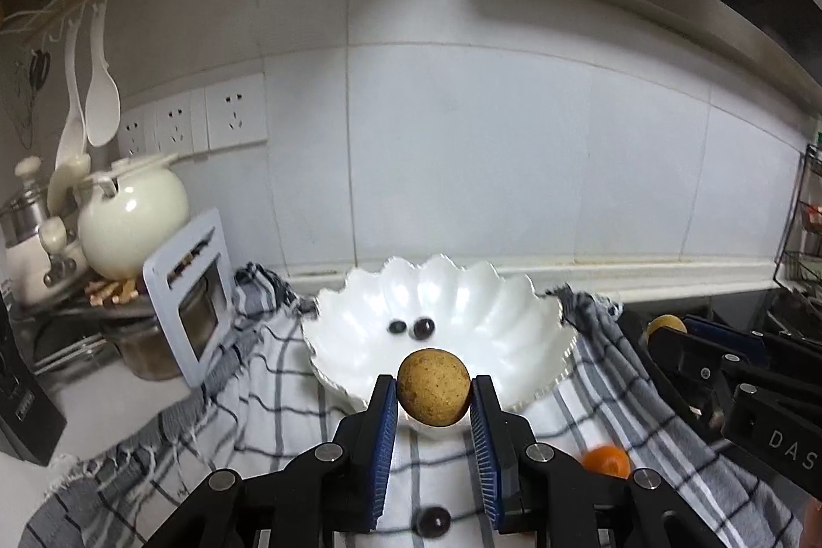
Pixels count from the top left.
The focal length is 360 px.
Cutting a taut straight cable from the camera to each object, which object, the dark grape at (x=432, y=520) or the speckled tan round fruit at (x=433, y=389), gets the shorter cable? the speckled tan round fruit
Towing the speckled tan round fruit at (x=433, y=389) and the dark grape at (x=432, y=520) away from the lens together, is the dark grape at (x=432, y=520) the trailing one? no
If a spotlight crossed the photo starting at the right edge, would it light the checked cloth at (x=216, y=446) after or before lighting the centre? after
